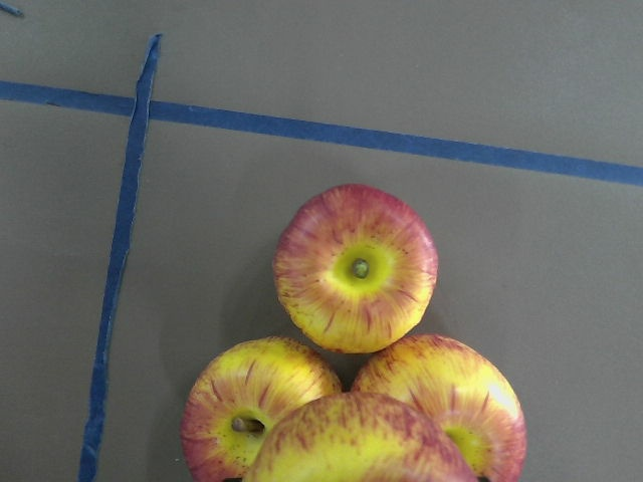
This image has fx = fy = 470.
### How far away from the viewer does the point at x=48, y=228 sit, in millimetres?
I'd say 243 mm.

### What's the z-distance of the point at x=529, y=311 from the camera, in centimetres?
Around 24.2 cm.

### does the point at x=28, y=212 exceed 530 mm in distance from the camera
No

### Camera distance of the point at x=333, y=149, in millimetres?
The point at x=333, y=149 sits about 244 mm away.

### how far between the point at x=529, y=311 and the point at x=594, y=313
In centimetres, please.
roughly 3.4 cm

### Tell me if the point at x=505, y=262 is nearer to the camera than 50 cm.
Yes

